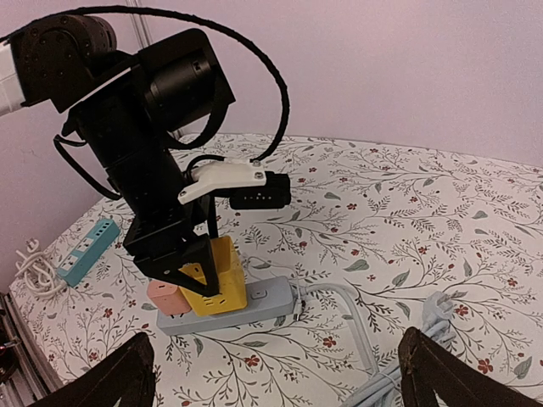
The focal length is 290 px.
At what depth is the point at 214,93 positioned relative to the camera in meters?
0.192

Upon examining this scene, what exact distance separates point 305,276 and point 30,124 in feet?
2.296

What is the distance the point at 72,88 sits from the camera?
0.155 metres

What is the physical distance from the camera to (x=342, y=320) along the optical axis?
1.014 feet

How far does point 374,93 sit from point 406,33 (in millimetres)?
148

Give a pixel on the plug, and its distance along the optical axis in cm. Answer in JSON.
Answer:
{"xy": [222, 275], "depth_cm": 27.1}

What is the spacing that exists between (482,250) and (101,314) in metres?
0.575

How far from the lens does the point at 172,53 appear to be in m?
0.178

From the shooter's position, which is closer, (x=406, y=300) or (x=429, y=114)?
(x=406, y=300)

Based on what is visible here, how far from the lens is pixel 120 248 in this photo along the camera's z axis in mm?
499

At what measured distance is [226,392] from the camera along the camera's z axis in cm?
26.3

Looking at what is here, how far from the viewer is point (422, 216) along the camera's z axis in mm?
409

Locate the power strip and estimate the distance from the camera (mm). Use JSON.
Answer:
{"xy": [271, 301], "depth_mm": 320}

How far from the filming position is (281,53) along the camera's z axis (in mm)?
594

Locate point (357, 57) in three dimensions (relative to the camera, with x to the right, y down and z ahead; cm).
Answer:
(17.2, -29.2, 51.8)

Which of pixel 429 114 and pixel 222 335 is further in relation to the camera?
pixel 429 114

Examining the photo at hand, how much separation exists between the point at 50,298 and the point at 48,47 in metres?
0.483

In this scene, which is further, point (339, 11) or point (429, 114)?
point (429, 114)

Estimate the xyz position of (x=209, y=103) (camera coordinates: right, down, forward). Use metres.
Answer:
(-0.045, -0.071, 0.199)
